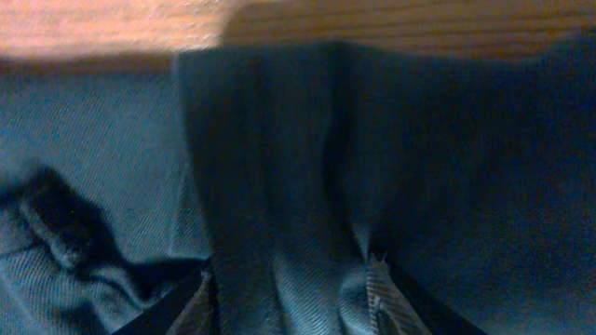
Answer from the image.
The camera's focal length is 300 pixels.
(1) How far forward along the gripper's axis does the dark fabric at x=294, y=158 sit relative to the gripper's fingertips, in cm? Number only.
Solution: 1.2
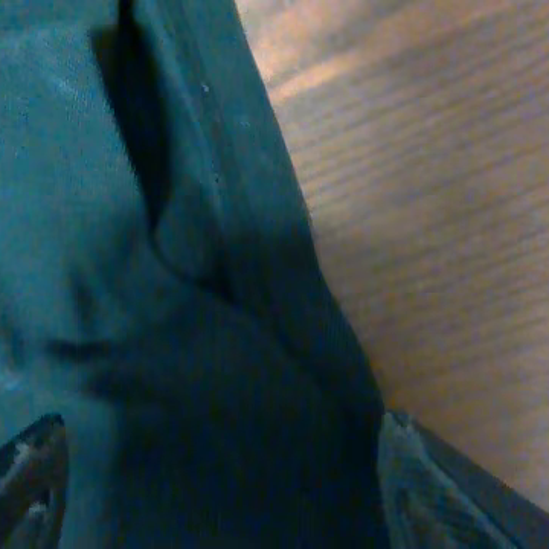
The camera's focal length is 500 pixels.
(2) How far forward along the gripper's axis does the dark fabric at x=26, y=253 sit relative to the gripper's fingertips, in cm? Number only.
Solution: 5.8
